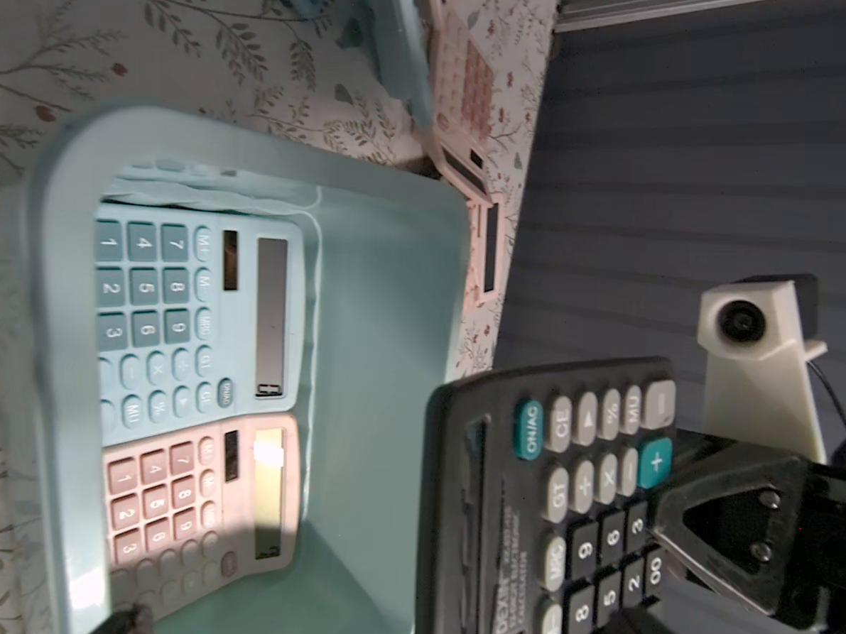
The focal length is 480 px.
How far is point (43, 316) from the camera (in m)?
0.111
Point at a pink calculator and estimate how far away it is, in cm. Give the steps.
Location: (204, 485)
Endpoints: (198, 425), (211, 592)
Apparent size = sqrt((211 - 198)**2 + (592 - 425)**2) = 168 px
Physical size ~ 11.4 cm
Depth = focal length * physical size / apparent size = 480 * 11.4 / 168 = 32.6 cm
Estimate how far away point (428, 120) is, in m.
0.322
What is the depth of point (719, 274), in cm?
60.9
